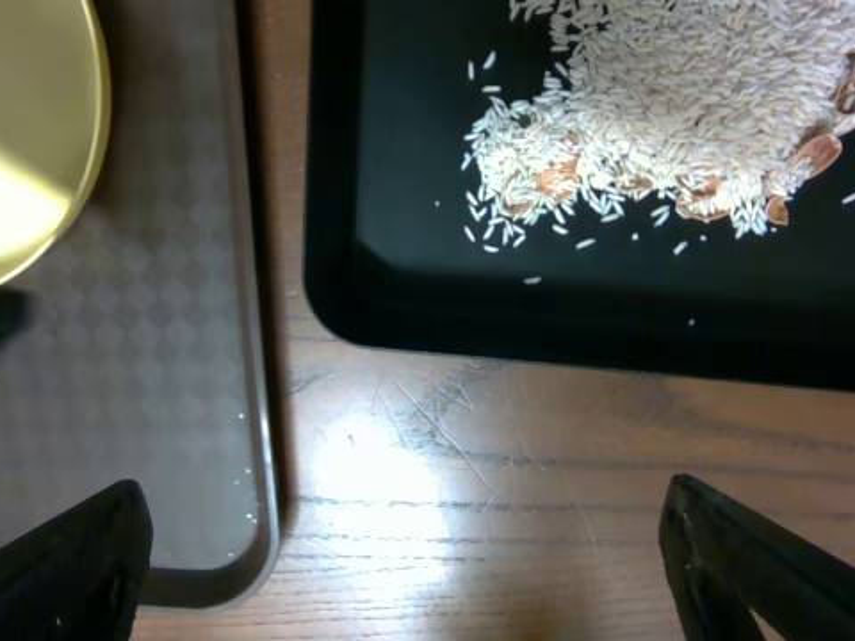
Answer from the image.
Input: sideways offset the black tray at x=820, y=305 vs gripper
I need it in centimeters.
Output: right 16.4 cm
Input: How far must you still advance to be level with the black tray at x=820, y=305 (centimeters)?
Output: 13.3 cm
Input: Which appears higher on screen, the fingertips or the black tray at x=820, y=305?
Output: the black tray at x=820, y=305
